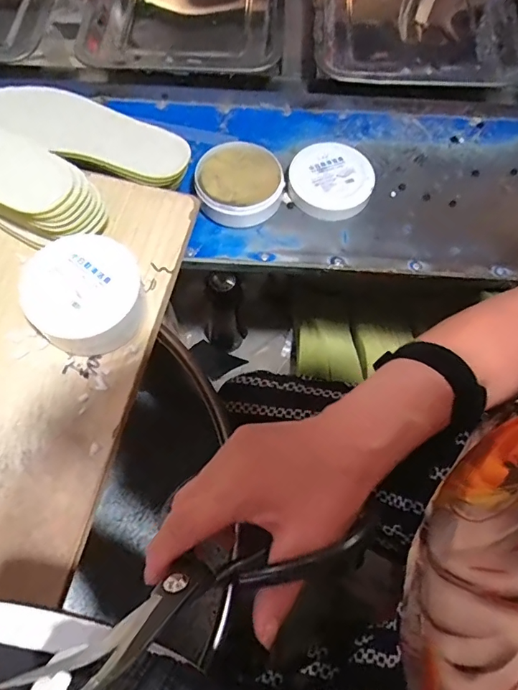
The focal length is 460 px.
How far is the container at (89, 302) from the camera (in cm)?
42.9
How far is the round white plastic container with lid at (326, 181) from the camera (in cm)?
57.1
